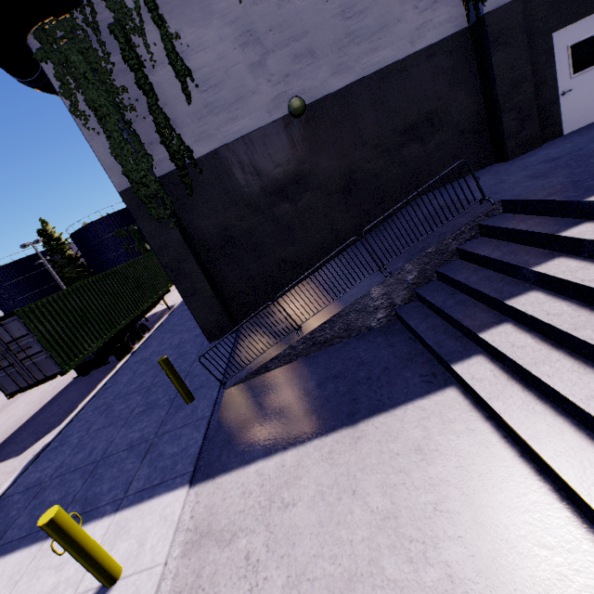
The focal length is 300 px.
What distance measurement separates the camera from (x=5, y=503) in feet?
19.8

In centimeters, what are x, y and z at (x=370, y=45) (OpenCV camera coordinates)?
(187, -640, 755)

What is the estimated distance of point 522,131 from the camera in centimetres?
793

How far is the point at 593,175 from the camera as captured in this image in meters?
4.65

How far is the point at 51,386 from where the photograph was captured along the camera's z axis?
1387 centimetres

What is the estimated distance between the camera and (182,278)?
8.71 m

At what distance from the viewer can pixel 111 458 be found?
5.87 meters

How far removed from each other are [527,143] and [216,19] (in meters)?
8.63

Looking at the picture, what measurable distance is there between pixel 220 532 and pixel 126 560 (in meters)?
1.30

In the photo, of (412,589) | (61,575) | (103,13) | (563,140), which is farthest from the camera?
(563,140)

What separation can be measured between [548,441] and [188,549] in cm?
405

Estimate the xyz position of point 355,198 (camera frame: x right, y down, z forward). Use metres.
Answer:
(1.73, -2.90, 8.73)

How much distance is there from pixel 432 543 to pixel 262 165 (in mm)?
8439

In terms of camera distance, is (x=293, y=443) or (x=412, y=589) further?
(x=293, y=443)

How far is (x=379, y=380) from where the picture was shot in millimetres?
4762

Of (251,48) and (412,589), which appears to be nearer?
(412,589)

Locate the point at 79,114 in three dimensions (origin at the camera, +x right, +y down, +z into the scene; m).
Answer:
(-5.29, -4.43, 7.22)

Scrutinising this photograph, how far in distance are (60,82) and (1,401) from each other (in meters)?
16.6

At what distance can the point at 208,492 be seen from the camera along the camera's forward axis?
4176 millimetres

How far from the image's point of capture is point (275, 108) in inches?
310

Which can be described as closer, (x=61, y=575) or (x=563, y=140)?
(x=61, y=575)

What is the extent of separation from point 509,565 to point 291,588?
1.86 metres

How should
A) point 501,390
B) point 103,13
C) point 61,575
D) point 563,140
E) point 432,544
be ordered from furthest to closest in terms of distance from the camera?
point 563,140
point 103,13
point 61,575
point 501,390
point 432,544
